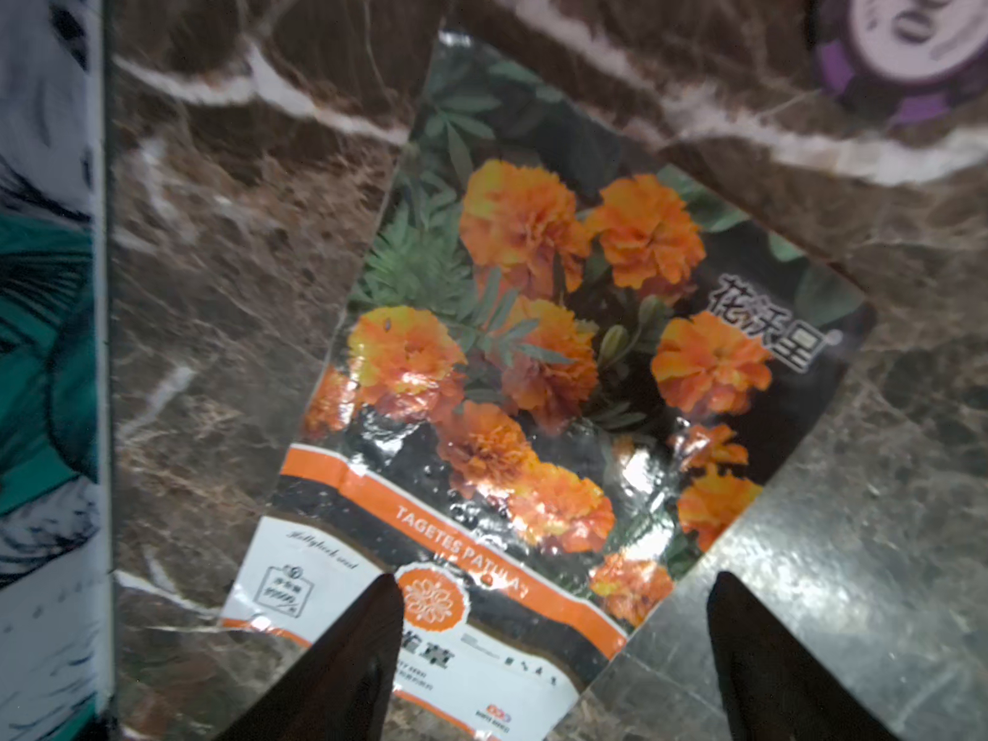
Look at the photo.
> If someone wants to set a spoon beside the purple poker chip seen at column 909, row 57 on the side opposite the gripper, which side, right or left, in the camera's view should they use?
right
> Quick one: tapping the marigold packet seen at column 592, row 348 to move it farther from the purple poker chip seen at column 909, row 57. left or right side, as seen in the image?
right
